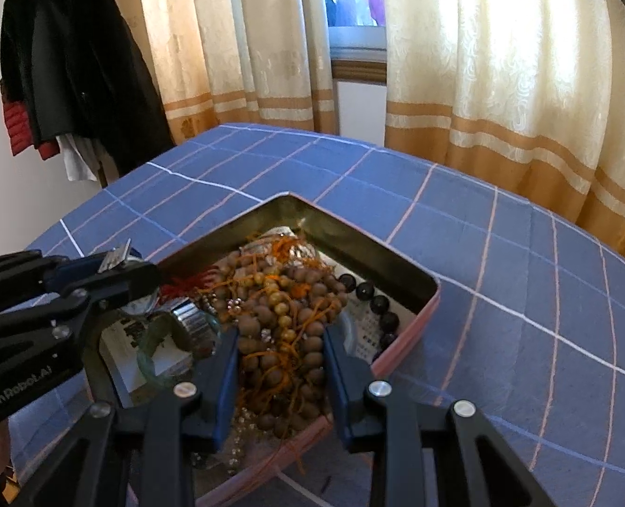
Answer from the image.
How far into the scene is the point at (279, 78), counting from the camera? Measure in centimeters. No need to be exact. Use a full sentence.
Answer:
Relative to the camera, the point at (279, 78) sits at a depth of 65 cm.
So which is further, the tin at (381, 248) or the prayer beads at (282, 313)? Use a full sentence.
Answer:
Between the prayer beads at (282, 313) and the tin at (381, 248), the one that lies farther from the camera is the tin.
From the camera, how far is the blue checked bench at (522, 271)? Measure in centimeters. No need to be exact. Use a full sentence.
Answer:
Measured from the camera, the blue checked bench at (522, 271) is 22 cm away.
